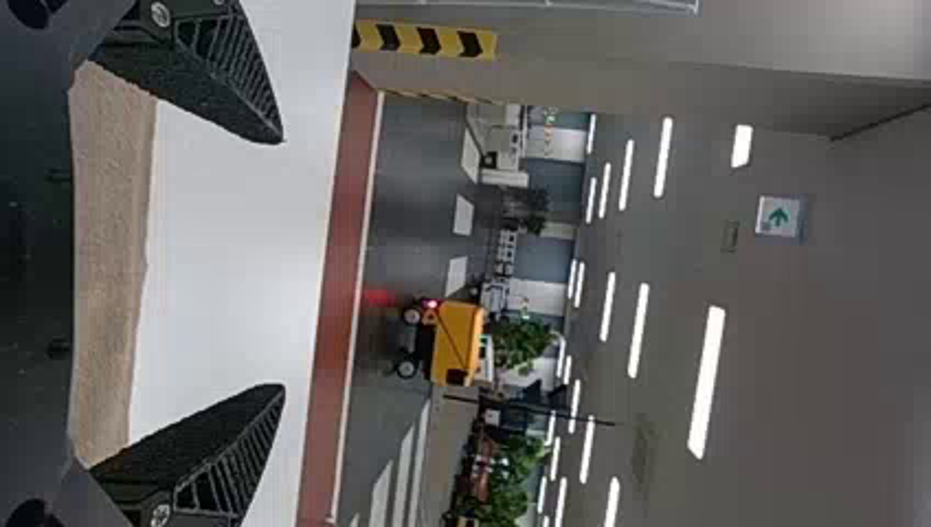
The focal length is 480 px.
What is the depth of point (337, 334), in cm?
301.0
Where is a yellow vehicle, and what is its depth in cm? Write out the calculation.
Pixel: (451, 352)
Opposite edges: (441, 385), (454, 300)
Apparent size = √((454 - 441)² + (385 - 300)²) = 86 px
Real size ≈ 78.7 cm
Depth = focal length × real size / apparent size = 480 × 78.7 / 86 = 439.3 cm
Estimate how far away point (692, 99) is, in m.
2.421
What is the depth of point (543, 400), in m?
6.747
